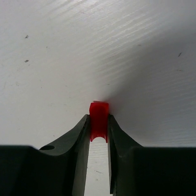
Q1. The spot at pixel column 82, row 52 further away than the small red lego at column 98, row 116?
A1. no

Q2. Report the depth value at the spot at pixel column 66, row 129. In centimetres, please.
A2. The camera is 18.6 cm from the spot at pixel column 66, row 129.

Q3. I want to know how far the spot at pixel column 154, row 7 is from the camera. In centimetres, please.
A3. The depth is 9.1 cm.

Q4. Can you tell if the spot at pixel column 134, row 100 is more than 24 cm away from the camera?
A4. no

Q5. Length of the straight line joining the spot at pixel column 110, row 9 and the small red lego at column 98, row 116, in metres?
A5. Estimated: 0.083 m.

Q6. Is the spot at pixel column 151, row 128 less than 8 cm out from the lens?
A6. no

